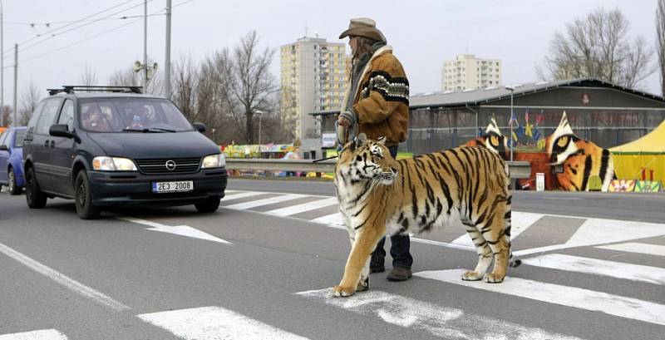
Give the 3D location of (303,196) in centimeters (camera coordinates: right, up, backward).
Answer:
(-56, -52, -1406)

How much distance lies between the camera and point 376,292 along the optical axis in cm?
562

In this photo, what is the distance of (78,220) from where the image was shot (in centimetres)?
1049

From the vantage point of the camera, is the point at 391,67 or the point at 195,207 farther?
the point at 195,207

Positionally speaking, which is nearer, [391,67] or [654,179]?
[391,67]

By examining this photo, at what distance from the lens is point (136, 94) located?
39.8ft

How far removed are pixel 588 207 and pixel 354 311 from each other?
27.5 feet

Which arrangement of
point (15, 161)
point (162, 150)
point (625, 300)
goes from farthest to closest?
point (15, 161), point (162, 150), point (625, 300)

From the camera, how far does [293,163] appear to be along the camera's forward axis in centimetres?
2542

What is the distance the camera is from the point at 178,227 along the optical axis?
31.5 ft

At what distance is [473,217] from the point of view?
573cm

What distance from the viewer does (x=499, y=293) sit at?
550 centimetres

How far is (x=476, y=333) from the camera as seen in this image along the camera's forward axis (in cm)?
439

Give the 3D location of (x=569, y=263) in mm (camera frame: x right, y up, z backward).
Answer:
(2201, -871, -6734)

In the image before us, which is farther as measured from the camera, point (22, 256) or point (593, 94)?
point (593, 94)

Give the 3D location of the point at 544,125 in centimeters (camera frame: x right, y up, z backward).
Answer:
(1487, 308, -5081)

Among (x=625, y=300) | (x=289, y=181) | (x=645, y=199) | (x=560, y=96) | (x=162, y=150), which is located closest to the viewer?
(x=625, y=300)

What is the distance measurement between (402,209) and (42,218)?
740 cm

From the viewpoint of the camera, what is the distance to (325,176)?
94.4ft

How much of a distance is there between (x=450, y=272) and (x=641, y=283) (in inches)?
61.1

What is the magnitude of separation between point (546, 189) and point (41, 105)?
59.9 ft

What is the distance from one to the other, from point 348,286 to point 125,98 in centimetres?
748

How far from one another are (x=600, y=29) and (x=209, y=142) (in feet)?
222
